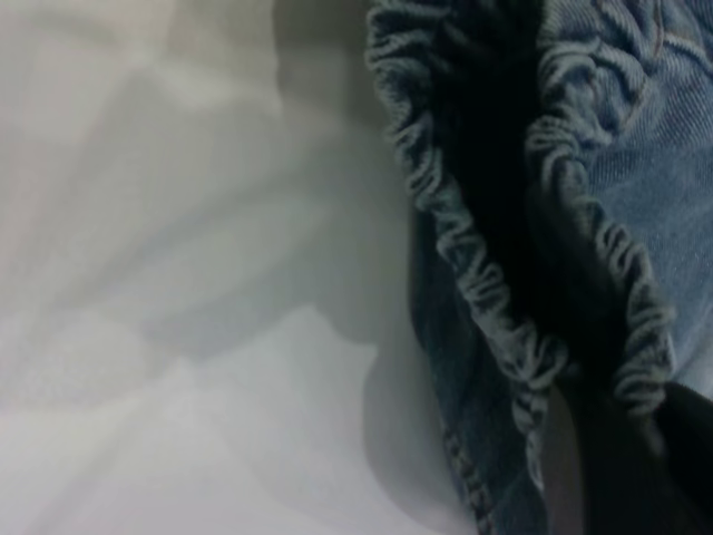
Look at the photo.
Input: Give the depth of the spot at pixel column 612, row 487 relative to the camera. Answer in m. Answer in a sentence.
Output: The spot at pixel column 612, row 487 sits 0.090 m from the camera.
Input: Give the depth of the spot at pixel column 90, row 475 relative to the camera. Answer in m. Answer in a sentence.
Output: The spot at pixel column 90, row 475 sits 0.155 m from the camera.
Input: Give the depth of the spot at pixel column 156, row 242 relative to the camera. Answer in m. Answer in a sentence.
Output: The spot at pixel column 156, row 242 sits 0.141 m from the camera.
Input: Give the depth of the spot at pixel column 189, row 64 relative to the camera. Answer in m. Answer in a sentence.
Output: The spot at pixel column 189, row 64 sits 0.131 m from the camera.
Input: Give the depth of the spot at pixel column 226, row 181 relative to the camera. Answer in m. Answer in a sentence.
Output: The spot at pixel column 226, row 181 sits 0.144 m from the camera.
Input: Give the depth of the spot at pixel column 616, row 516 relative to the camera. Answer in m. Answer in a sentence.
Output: The spot at pixel column 616, row 516 sits 0.084 m from the camera.
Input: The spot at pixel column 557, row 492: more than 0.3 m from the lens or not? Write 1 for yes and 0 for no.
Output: 0
